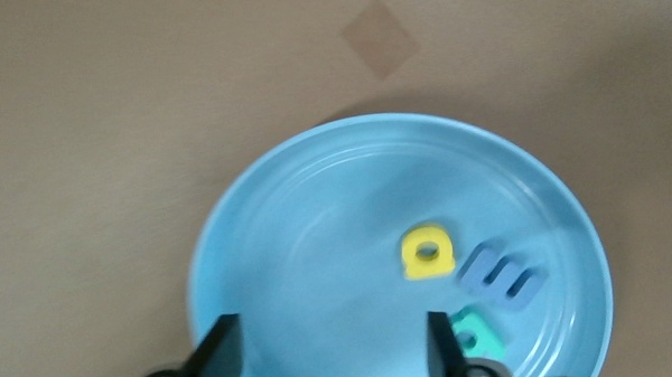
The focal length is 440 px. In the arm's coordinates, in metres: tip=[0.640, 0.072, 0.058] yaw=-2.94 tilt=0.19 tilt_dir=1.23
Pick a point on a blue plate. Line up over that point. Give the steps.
Blue plate: at (297, 254)
Where the gripper would land: (352, 263)
Gap right in the image ≈ -0.028 m
Gap up in the image ≈ 0.005 m
Image right, in the arm's axes = (cos(yaw), sin(yaw)) = (cos(-2.94), sin(-2.94)) = (-0.980, -0.200)
Image up, in the arm's axes = (-sin(yaw), cos(yaw)) = (0.200, -0.980)
Move = gap right × image right + gap up × image up = -0.028 × (-0.980, -0.200) + 0.005 × (0.200, -0.980) = (0.028, 0.001) m
Goal = tip + move = (0.640, 0.072) + (0.028, 0.001) = (0.668, 0.073) m
Length of the move = √(0.028² + 0.001²) = 0.028 m
Lined up already (within 0.02 m)? 0.028 ≥ 0.02, so no
